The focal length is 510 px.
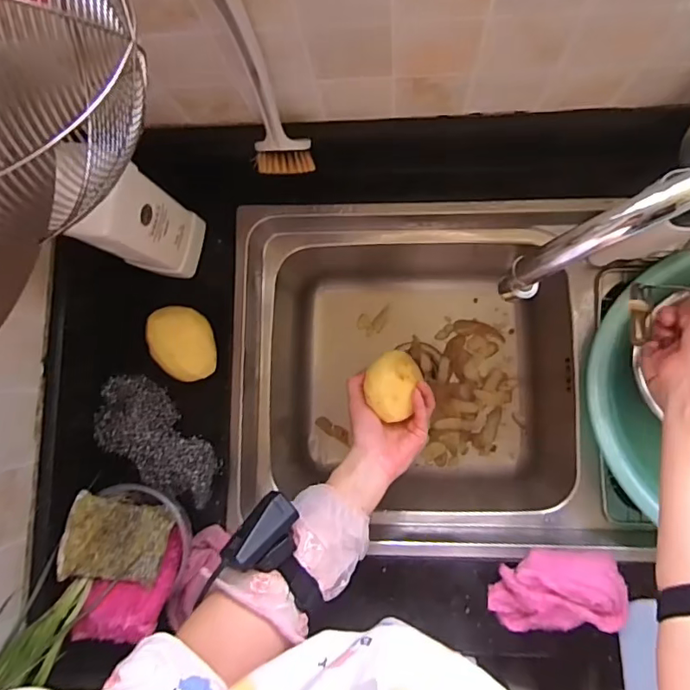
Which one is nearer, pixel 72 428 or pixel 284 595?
pixel 284 595

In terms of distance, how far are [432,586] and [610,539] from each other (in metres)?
0.211

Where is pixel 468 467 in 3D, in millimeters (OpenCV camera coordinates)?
(199, 193, 823)

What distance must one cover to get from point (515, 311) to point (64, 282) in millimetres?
632

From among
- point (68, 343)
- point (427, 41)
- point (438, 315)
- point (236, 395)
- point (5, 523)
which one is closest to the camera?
point (427, 41)

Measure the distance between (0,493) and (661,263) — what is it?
28.94 inches

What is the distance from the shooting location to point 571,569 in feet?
1.801

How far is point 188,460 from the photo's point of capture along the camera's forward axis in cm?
59.7

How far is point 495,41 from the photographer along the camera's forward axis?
409mm

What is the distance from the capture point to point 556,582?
1.768ft

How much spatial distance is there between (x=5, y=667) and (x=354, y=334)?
571mm

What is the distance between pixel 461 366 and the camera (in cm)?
83.7

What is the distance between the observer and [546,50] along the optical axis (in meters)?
0.425

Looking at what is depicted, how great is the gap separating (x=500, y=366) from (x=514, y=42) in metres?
0.515

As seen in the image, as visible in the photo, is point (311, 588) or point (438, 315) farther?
point (438, 315)

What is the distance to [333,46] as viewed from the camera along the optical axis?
43.0 centimetres

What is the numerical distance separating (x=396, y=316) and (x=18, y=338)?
20.76 inches

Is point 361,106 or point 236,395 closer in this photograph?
point 361,106

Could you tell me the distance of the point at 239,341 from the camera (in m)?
0.642

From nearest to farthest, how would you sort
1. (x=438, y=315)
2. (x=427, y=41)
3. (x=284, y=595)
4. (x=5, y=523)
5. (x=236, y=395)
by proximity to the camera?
(x=427, y=41)
(x=284, y=595)
(x=5, y=523)
(x=236, y=395)
(x=438, y=315)

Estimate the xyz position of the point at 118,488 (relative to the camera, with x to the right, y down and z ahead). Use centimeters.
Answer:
(-25.4, 16.1, 60.0)

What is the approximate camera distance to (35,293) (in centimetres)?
54.4

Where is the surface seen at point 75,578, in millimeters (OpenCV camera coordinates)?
(-276, 238, 554)
